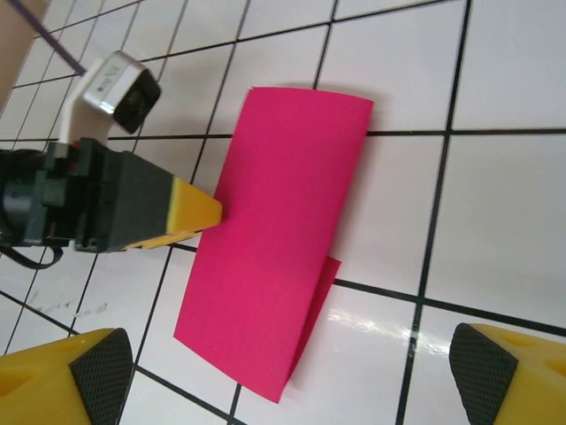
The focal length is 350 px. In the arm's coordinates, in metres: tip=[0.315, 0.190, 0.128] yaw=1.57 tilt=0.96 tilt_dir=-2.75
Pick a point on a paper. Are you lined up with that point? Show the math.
Paper: at (263, 270)
Going straight down, the gripper lands at: (394, 351)
Offset right in the image ≈ -0.071 m
Offset up in the image ≈ 0.050 m
Image right, in the arm's axes = (cos(yaw), sin(yaw)) = (cos(1.57), sin(1.57)) = (0.001, 1.000)
Image up, in the arm's axes = (-sin(yaw), cos(yaw)) = (-1.000, 0.001)
Move = offset right · image right + offset up · image up = -0.071 · (0.001, 1.000) + 0.050 · (-1.000, 0.001) = (-0.050, -0.071) m
Target = tip + move = (0.315, 0.190) + (-0.050, -0.071) = (0.265, 0.119) m
Distance to move = √((-0.050)² + (-0.071)²) = 0.087 m
Lined up (within 0.02 m)? 0.087 ≥ 0.02, so no
